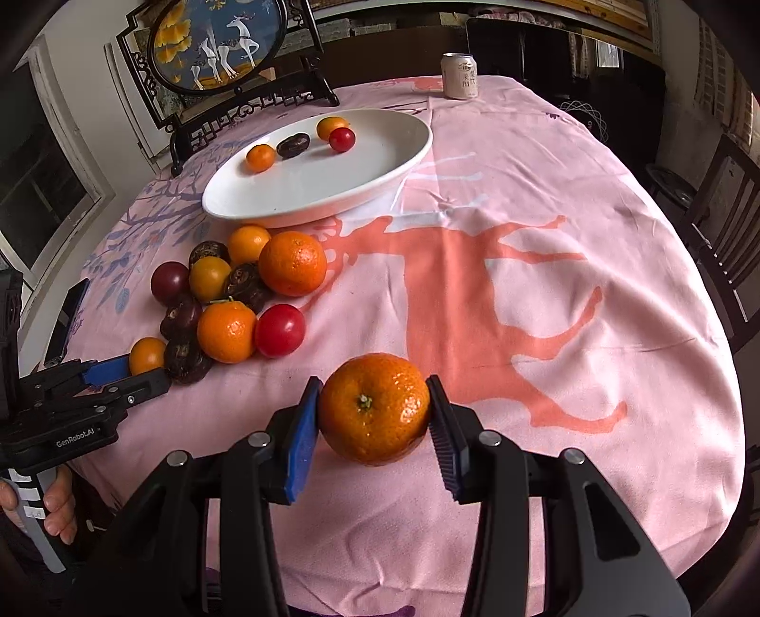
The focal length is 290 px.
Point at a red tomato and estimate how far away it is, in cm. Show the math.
Location: (280, 328)
Opposite edges: (259, 351), (300, 310)
Size in pixels = sqrt((300 - 259)**2 + (351 - 310)**2) = 58 px
Actual size ~ 3.4 cm
Depth = focal length * actual size / size in pixels = 290 * 3.4 / 58 = 17.0 cm
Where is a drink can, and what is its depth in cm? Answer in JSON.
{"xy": [457, 67], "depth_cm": 35.9}
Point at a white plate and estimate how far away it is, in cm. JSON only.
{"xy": [320, 182], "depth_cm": 27.5}
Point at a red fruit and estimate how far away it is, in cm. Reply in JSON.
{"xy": [170, 277], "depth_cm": 19.8}
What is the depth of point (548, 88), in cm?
171.7
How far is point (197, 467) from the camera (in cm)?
6.4
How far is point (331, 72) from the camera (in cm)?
93.5
